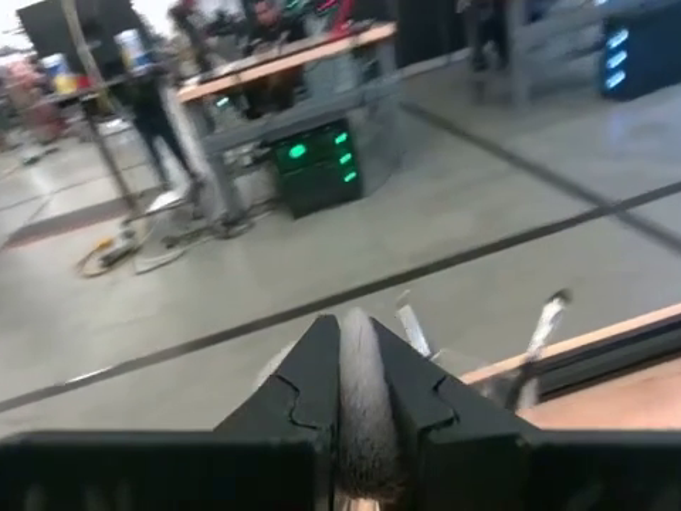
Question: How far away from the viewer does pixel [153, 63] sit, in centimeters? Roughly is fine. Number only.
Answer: 269

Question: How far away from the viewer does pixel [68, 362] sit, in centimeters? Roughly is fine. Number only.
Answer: 202

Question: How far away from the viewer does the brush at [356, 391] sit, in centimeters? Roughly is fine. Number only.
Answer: 8

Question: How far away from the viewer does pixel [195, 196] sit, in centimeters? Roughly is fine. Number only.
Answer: 321

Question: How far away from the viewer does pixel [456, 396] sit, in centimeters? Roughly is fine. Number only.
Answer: 7

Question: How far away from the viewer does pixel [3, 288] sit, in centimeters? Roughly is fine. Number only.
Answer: 290

